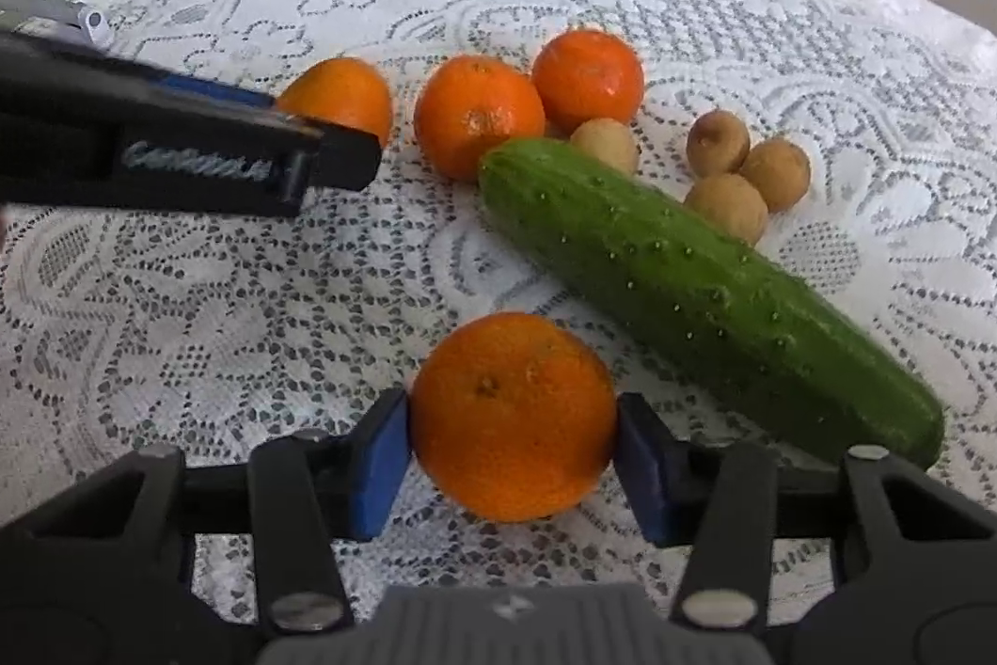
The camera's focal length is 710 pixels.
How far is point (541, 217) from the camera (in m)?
0.21
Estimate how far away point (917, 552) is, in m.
0.06
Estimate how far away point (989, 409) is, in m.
0.19
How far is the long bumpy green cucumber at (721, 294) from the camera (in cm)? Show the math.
Actual span ≈ 3.8 cm
Opposite edges: (672, 364), (753, 249)
Apparent span = √((753 − 672)² + (364 − 249)²) = 141 px
Distance = focal length × actual span / apparent span = 710 × 3.8 / 141 = 19.1 cm
